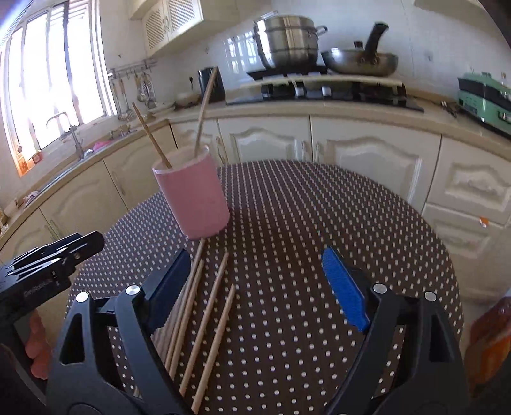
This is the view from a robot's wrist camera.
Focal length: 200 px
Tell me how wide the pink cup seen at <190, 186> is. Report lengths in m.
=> 0.076m
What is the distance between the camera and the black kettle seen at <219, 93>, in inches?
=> 40.9in
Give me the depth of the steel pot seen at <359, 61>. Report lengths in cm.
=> 45.9cm
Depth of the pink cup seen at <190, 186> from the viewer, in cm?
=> 22.7cm
